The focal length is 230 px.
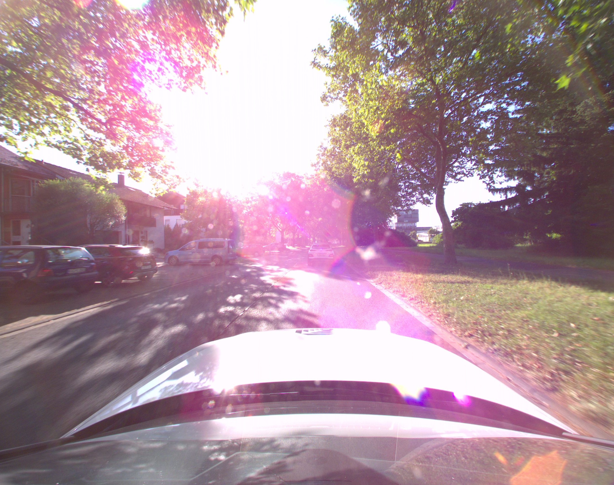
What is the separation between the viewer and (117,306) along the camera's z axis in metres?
5.68

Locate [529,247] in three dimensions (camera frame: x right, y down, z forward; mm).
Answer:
(22074, 607, 23203)

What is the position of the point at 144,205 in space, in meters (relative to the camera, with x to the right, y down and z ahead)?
(-16.78, -3.57, 23.12)

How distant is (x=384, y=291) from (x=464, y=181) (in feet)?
38.1

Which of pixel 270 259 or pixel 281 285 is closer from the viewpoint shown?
pixel 281 285

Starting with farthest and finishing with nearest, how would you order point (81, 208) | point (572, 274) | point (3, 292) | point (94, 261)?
point (81, 208), point (572, 274), point (94, 261), point (3, 292)

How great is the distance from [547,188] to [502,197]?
4474mm

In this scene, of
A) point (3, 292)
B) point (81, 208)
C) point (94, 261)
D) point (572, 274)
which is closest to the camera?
point (3, 292)

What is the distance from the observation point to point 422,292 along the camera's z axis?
6180mm

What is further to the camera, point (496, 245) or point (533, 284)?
point (496, 245)

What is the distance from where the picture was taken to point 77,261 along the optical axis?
6.50 meters

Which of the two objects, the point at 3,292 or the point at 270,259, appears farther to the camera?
the point at 270,259

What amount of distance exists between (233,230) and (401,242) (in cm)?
4419

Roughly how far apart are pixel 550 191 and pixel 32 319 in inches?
1193

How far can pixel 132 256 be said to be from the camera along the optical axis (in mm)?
8284

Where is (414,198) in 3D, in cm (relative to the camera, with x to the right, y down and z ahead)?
(1060, -432, 2359)

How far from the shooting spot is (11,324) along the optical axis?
4.34 meters

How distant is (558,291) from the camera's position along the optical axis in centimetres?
548

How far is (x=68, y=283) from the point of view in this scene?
20.2 ft

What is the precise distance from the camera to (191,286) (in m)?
8.16

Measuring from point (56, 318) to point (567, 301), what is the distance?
1048cm

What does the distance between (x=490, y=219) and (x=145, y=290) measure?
2683 cm

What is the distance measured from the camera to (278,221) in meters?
52.0
